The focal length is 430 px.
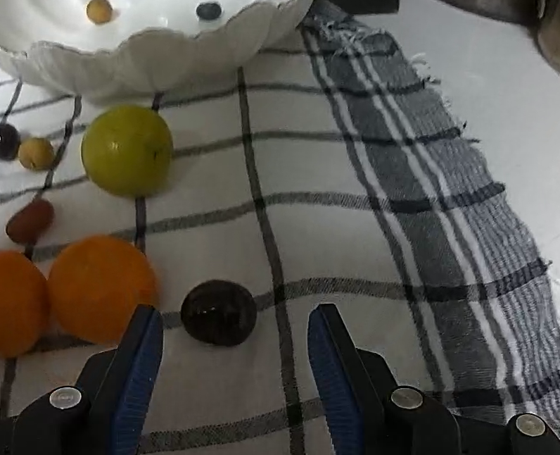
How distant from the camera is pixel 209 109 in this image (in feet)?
0.90

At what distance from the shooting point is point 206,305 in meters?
0.16

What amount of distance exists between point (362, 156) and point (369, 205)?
3.8cm

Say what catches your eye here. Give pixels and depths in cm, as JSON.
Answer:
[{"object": "dark fruit", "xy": [219, 311], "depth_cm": 16.0}, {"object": "white bowl", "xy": [159, 46], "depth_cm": 21.1}]

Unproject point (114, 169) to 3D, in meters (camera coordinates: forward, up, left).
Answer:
(0.196, 0.027, 0.079)

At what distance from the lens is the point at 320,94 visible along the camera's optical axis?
0.28m

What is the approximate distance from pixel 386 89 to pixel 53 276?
0.793 feet

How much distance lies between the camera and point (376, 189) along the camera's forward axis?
22.7 cm

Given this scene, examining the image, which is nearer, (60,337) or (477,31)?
(60,337)

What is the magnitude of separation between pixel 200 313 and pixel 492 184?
168 millimetres

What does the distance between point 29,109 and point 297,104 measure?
0.658ft

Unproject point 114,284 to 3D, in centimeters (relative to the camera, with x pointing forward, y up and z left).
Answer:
(15.3, -2.2, 6.1)

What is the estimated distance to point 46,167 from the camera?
0.764ft

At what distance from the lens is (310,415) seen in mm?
153

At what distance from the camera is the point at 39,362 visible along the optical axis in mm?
160

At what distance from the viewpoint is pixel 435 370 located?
0.16 metres

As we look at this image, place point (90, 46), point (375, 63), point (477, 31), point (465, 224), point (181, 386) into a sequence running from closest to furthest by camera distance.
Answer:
point (181, 386)
point (465, 224)
point (375, 63)
point (90, 46)
point (477, 31)

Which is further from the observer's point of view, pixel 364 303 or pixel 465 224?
pixel 465 224
